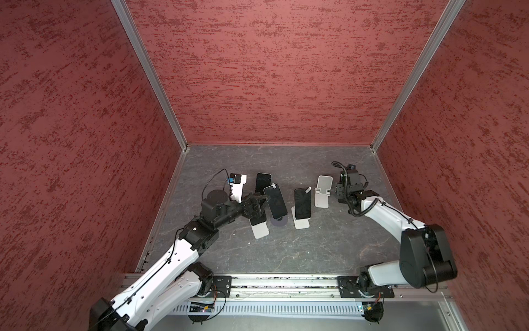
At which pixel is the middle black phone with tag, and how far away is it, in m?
(302, 197), 0.887 m
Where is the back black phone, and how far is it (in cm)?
(262, 180), 94.5 cm
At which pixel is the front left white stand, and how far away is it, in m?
(260, 230), 0.891 m
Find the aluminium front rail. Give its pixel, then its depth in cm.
(244, 286), 76.7 cm
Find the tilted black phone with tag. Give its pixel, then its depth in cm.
(274, 196), 85.2 cm
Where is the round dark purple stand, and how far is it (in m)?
(281, 221), 0.926 m
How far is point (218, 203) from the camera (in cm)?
54.0
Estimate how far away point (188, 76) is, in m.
0.928
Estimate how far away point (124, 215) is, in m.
0.767
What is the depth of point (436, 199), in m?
0.808
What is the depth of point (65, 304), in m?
0.551
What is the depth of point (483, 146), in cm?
63.4
